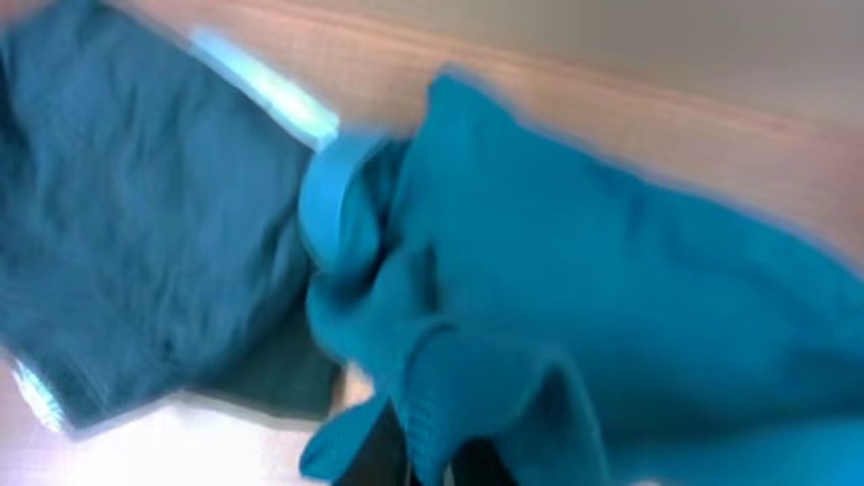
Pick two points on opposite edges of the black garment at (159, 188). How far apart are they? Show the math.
Real span ≈ 26.7 cm
Endpoints: (153, 34), (169, 390)
Span in the image = sqrt((169 - 153)^2 + (390 - 34)^2) = 356 px
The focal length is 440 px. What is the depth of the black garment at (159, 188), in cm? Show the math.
Depth = focal length * real span / span in the image = 440 * 26.7 / 356 = 33.0 cm
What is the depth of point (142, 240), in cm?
30.9
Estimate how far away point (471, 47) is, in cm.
47.6
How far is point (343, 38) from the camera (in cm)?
45.9
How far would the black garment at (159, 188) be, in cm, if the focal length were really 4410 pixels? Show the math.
Depth = focal length * real span / span in the image = 4410 * 26.7 / 356 = 330.8 cm
